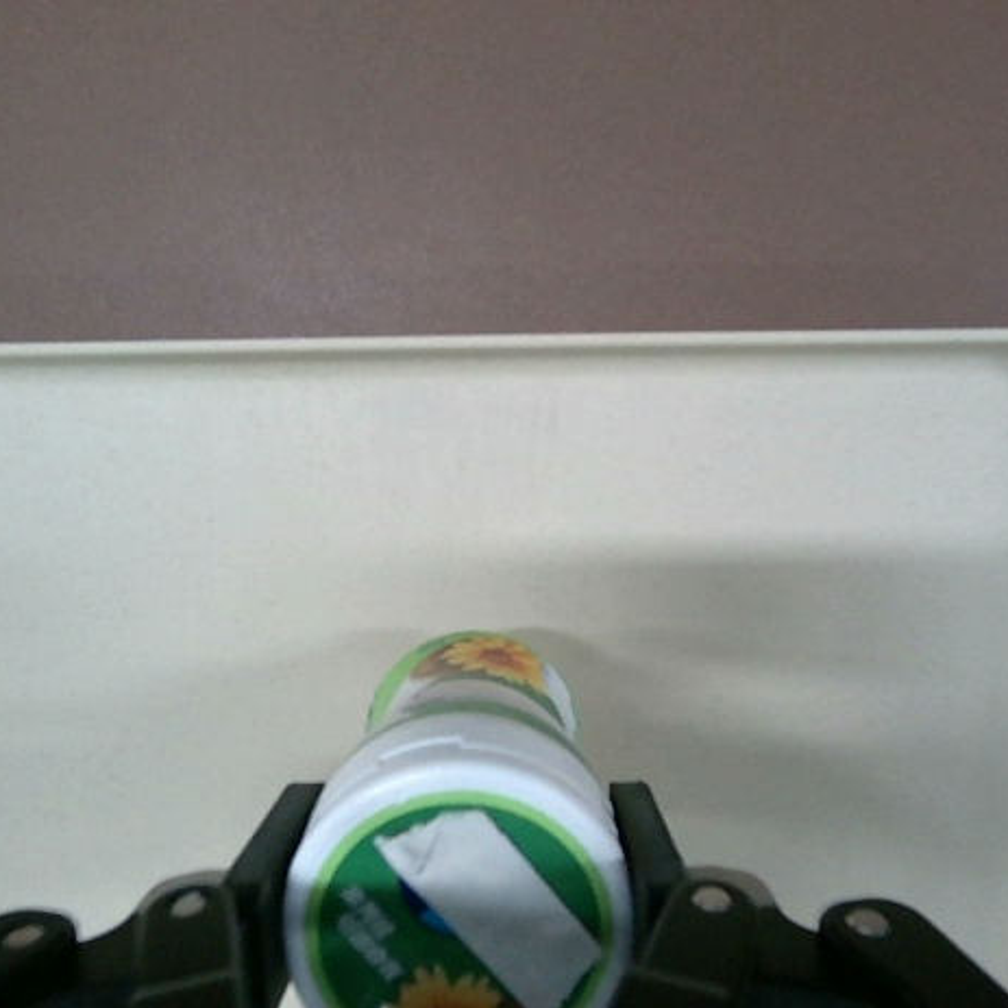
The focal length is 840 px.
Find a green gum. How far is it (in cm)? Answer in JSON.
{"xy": [462, 893], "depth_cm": 12.3}
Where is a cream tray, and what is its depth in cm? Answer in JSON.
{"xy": [79, 543], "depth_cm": 24.0}
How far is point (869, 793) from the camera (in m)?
0.24
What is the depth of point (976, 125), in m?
0.22
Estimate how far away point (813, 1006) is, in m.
0.09
